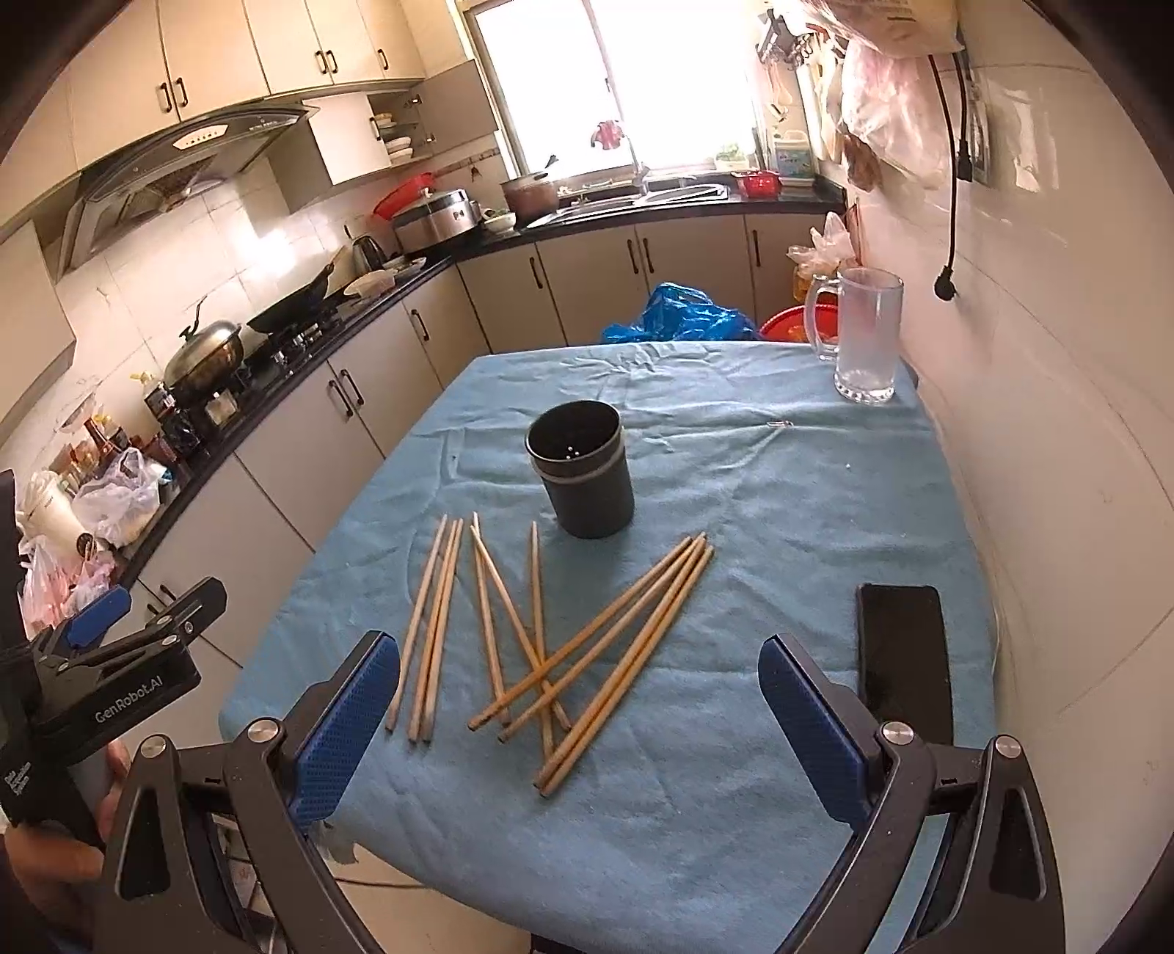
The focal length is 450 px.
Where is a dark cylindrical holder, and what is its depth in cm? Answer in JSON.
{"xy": [577, 442], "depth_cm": 40.7}
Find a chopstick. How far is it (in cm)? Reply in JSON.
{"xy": [425, 581], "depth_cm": 41.7}
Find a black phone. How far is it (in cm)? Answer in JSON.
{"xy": [899, 621], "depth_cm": 26.7}
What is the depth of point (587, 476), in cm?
35.5
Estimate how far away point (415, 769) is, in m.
0.285
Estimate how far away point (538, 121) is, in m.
1.497
